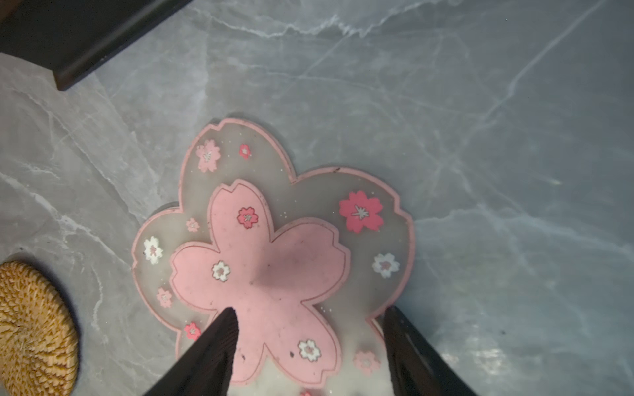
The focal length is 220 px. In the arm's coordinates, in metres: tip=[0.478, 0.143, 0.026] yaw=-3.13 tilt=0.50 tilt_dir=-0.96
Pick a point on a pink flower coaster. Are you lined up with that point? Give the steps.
Pink flower coaster: at (274, 267)
Spot straight below the gripper: (313, 304)
Gap right in the image ≈ -0.020 m
Gap up in the image ≈ 0.014 m
Image right, in the arm's axes = (cos(yaw), sin(yaw)) = (cos(-3.13), sin(-3.13)) = (-1.000, -0.012)
Image up, in the arm's axes = (-sin(yaw), cos(yaw)) = (0.012, -1.000)
Move = gap right * image right + gap up * image up = -0.020 * (-1.000, -0.012) + 0.014 * (0.012, -1.000) = (0.020, -0.014) m
New position = tip + move = (0.478, 0.143) + (0.020, -0.014) = (0.498, 0.129) m
Length of the move = sqrt(0.020^2 + (-0.014)^2) = 0.024 m
Lined up (within 0.02 m)? 0.024 >= 0.02, so no
